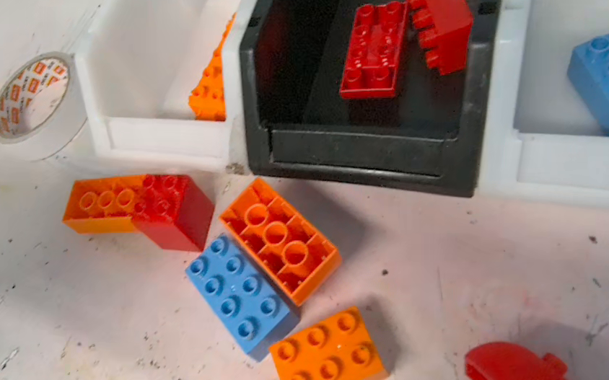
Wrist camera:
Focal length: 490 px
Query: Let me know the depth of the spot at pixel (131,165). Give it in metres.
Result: 0.361 m
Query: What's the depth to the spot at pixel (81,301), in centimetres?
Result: 31.0 cm
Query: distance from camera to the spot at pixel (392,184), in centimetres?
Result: 26.0 cm
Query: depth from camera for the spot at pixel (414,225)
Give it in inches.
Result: 10.9 in
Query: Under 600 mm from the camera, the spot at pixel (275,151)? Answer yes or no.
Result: Yes
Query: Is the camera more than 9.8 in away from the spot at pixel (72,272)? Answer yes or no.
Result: Yes
